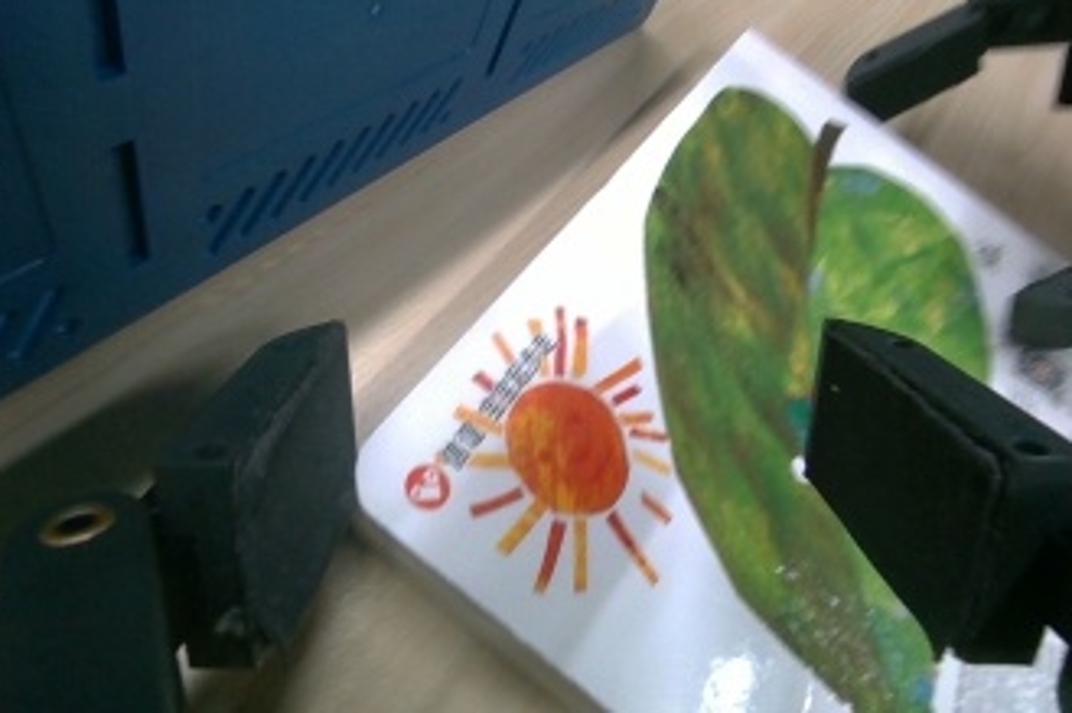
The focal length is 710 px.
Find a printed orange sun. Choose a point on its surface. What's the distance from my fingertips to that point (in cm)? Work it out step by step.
Where the fingertips would meet: at (575, 369), depth ≈ 11.4 cm
Printed orange sun: at (578, 437), depth ≈ 12.4 cm
Forward = object depth - fingertip depth = 12.4 - 11.4 = 1.0 cm
Right of the fingertips ≈ 0.1 cm
Down from the fingertips ≈ 1.3 cm
Straight-line distance = √(forward² + right² + down²) = √(1.0² + 0.1² + 1.3²) = 1.6 cm
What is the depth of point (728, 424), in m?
0.14
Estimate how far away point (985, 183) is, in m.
0.24
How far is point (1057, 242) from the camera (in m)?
0.24
